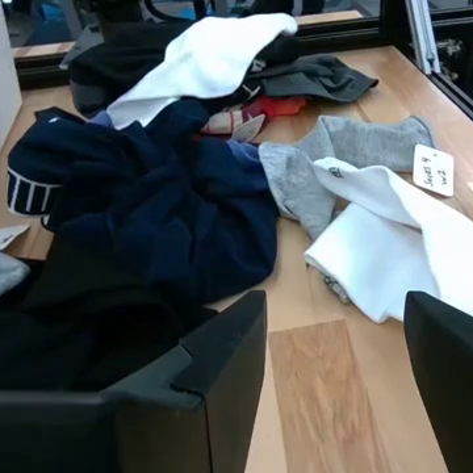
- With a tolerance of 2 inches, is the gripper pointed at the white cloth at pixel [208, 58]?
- no
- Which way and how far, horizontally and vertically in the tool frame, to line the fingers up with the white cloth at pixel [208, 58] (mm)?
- 88 millimetres to the left / 78 millimetres up
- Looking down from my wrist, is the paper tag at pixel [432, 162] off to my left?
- no
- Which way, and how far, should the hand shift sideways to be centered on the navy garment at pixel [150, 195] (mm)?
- 106 millimetres to the left
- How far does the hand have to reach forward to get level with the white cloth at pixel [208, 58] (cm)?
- 29.7 centimetres
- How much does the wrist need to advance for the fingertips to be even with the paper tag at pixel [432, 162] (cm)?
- 25.6 centimetres
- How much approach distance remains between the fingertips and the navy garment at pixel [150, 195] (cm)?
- 16.9 centimetres
